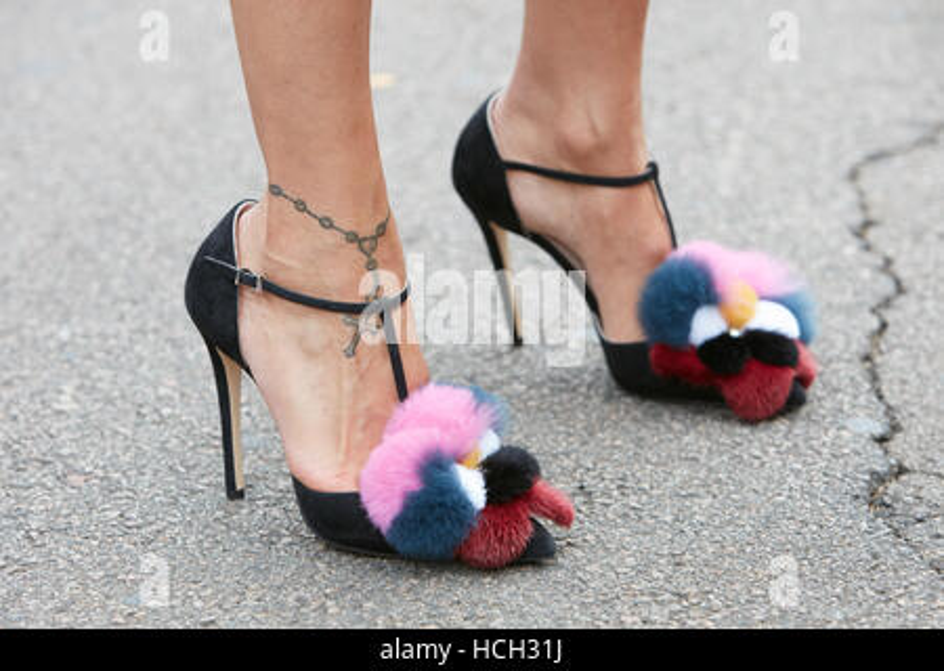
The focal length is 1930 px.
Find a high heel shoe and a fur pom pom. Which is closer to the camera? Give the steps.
High heel shoe: at (416, 451), depth ≈ 99.1 cm
Fur pom pom: at (731, 328), depth ≈ 115.5 cm
Compare the depths: 99.1 < 115.5
Closer to the camera: high heel shoe
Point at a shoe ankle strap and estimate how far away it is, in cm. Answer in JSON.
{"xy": [332, 307], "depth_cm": 101.9}
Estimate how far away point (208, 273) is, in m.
1.06
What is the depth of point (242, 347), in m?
1.05
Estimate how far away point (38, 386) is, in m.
1.23
